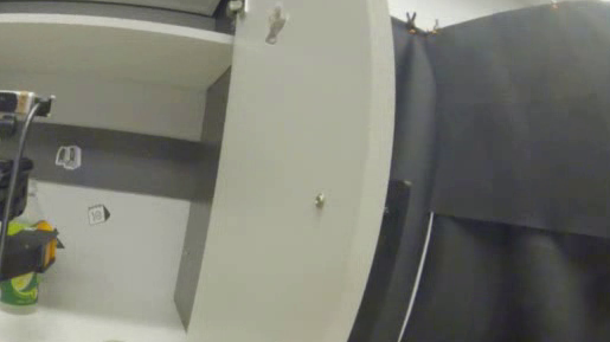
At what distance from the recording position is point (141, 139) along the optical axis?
0.598 meters

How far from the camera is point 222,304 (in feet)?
1.054

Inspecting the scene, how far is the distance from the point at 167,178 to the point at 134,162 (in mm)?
64

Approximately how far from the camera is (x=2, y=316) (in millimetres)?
341

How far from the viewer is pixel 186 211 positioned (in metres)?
0.626

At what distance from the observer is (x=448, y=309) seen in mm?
1010

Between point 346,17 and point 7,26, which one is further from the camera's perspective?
point 7,26

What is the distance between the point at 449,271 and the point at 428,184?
0.999 feet

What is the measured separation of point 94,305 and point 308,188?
467 mm

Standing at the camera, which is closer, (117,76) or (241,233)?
(241,233)

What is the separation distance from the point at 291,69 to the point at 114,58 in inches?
13.79

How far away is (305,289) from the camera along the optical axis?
205 mm

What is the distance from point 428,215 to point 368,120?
1.072 metres

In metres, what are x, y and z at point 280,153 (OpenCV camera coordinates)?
(-0.018, -0.014, 0.280)

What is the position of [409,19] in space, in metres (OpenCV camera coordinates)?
(0.455, -0.630, 1.291)

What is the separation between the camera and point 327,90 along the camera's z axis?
0.229 metres

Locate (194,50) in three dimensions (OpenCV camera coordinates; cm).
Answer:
(-12.9, -18.4, 47.0)

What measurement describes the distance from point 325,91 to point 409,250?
1.013 metres

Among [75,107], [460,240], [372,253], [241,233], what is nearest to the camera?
[372,253]

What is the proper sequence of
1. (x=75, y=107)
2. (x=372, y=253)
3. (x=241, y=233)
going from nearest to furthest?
1. (x=372, y=253)
2. (x=241, y=233)
3. (x=75, y=107)

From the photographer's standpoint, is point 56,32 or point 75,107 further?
point 75,107

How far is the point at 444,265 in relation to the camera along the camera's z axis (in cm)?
107.4

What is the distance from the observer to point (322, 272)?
0.638 ft
